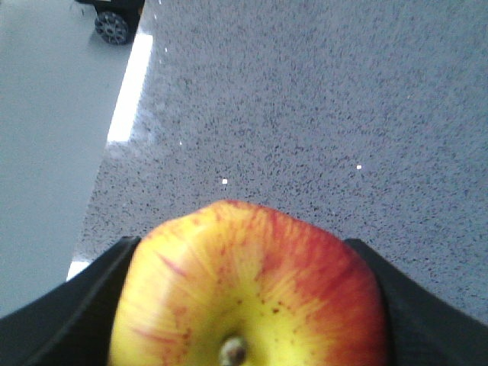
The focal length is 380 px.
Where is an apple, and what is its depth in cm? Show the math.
Location: (234, 284)
Edge pixels: (125, 283), (376, 283)
Apparent size = 376 - 125 = 251 px
Physical size ≈ 5.8 cm
Depth = focal length · physical size / apparent size = 380 · 5.8 / 251 = 8.8 cm
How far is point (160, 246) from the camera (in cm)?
8.7
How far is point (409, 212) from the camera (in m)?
0.35
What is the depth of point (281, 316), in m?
0.08
